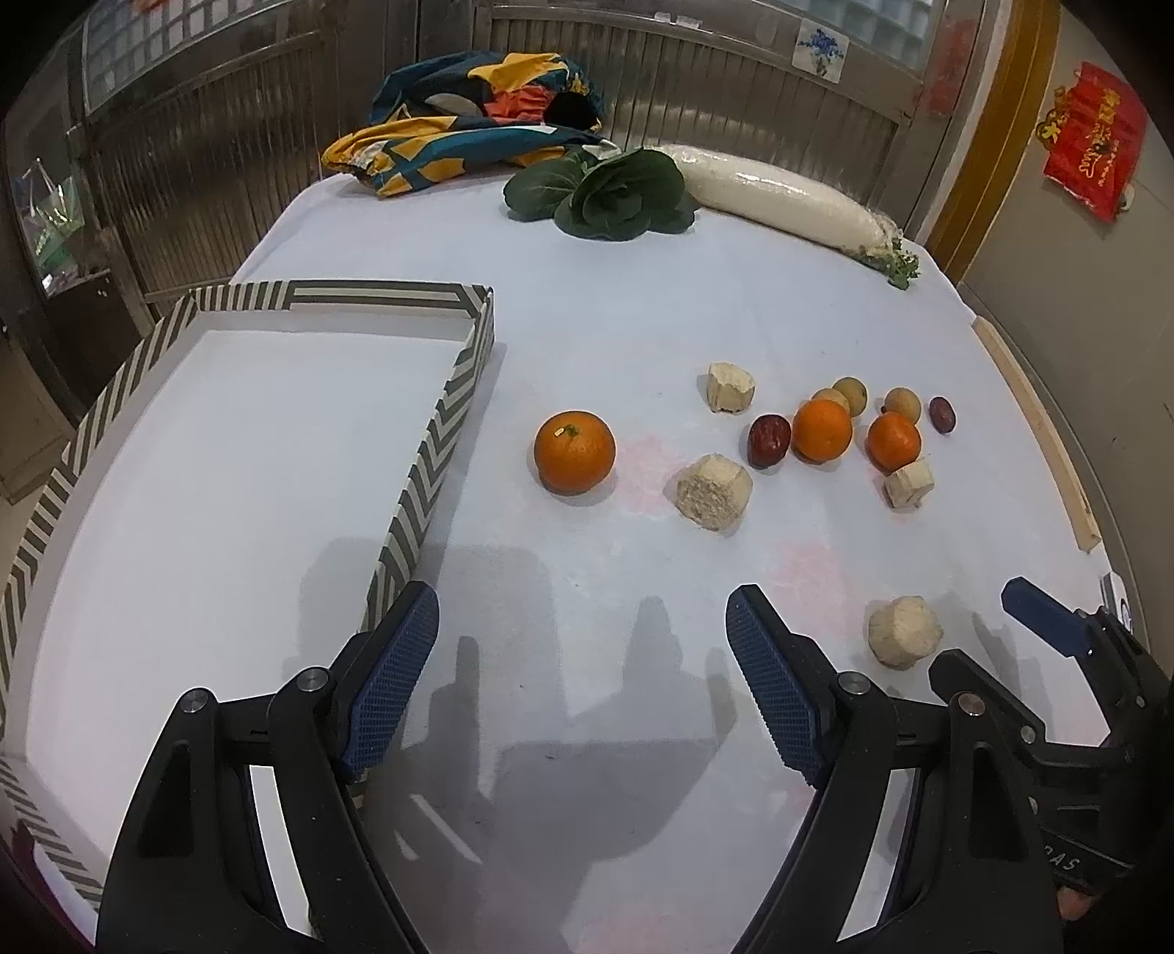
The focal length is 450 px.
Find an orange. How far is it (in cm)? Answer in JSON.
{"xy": [572, 445], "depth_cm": 16.7}
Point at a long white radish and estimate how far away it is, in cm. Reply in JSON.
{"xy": [784, 200], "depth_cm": 36.3}
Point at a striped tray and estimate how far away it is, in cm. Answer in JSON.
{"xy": [417, 310], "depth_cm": 21.7}
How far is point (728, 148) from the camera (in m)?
0.498
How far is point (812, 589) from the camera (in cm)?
17.3
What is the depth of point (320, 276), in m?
0.268
